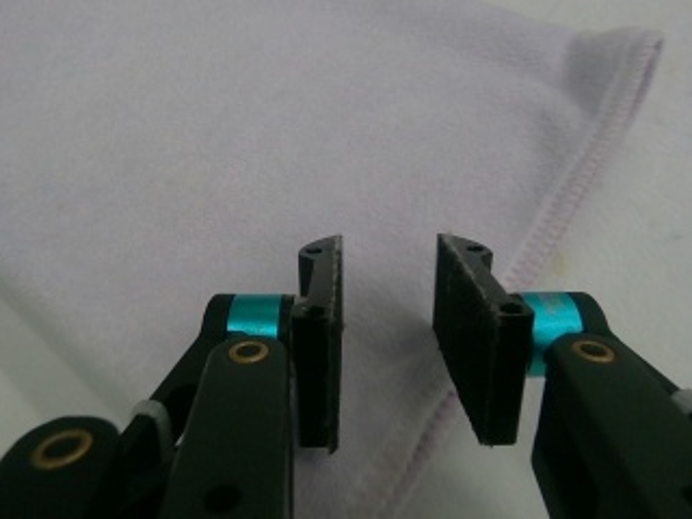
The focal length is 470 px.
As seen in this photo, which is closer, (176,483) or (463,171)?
(176,483)

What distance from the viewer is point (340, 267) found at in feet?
0.312

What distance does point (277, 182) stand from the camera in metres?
0.159

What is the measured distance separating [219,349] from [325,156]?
0.108 metres

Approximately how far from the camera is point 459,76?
0.185m

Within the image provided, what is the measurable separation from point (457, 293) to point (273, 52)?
0.154 meters

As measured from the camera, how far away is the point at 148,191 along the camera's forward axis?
16.0 centimetres

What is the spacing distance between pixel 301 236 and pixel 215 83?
0.088 meters

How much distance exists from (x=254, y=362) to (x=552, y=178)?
0.416 feet

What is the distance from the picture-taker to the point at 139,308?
0.444 ft

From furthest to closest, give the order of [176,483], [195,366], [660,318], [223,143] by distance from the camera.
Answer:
[223,143] > [660,318] > [195,366] > [176,483]

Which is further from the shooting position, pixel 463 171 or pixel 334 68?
pixel 334 68

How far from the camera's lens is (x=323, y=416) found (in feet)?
0.249

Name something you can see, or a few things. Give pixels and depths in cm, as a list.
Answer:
- towel (152, 130): 17.7 cm

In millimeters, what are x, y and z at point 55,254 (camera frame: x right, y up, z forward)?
(-92, 2, 147)

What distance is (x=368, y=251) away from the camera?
0.142 m

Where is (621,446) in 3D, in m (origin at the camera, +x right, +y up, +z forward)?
(0.030, -0.020, 0.051)

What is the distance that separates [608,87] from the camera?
17.7 cm
